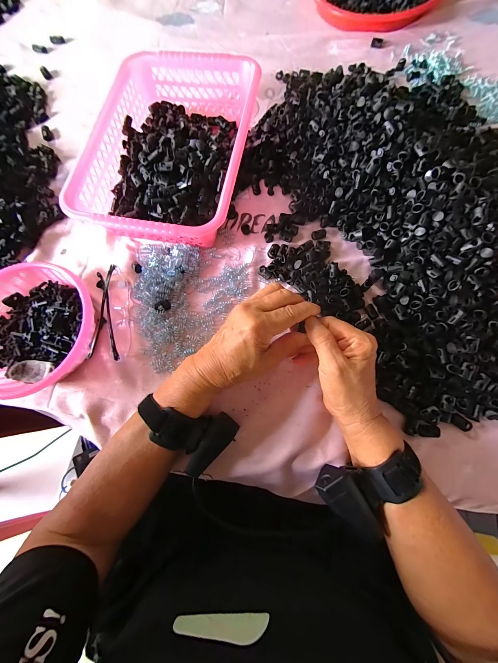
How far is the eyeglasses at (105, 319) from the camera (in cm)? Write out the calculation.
Opposite edges: (114, 264), (114, 361)
Actual size ~ 13.1 cm
Size in pixels = 361 - 264 = 97 px
Focal length ~ 240 px
Distance = focal length * actual size / size in pixels = 240 * 13.1 / 97 = 32.4 cm
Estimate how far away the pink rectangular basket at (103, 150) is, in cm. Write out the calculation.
Opposite edges: (183, 52), (134, 238)
Actual size ~ 28.6 cm
Size in pixels = sqrt((183 - 134)**2 + (238 - 52)**2) = 192 px
Distance = focal length * actual size / size in pixels = 240 * 28.6 / 192 = 35.8 cm
